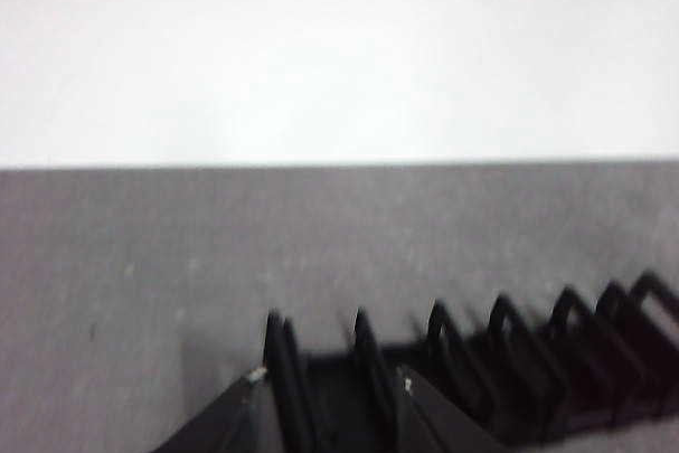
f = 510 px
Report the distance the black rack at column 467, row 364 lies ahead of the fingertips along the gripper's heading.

24.8 centimeters

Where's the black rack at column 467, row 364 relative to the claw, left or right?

Right

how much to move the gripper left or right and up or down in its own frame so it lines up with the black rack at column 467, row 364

10.9 centimeters to the right; 14.8 centimeters down

